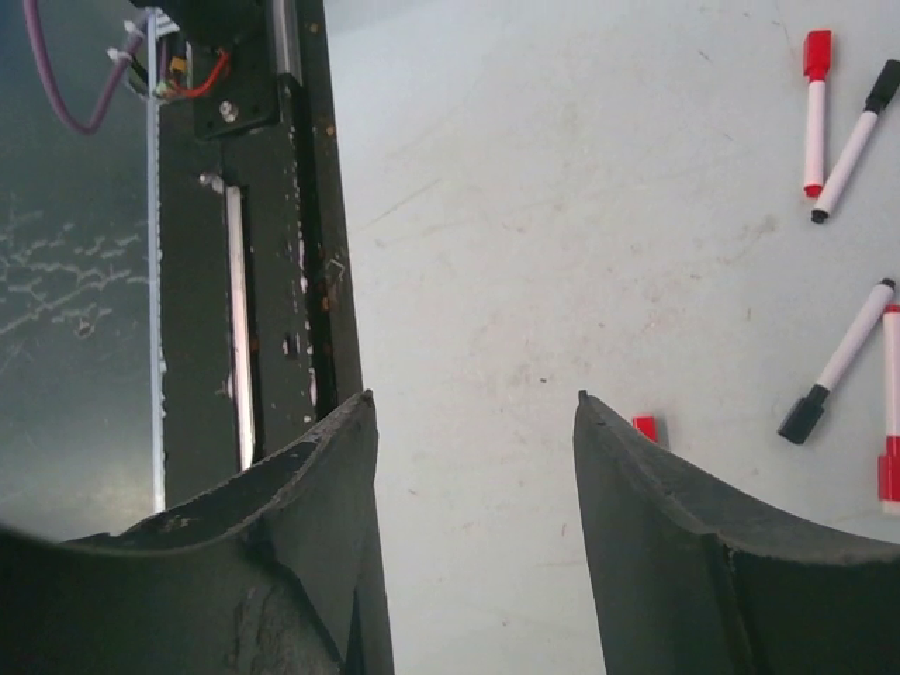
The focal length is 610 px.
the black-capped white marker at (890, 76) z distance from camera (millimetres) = 348
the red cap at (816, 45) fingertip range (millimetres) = 354
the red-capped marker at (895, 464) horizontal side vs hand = right
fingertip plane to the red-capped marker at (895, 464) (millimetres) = 62
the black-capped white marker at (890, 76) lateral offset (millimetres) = right 241
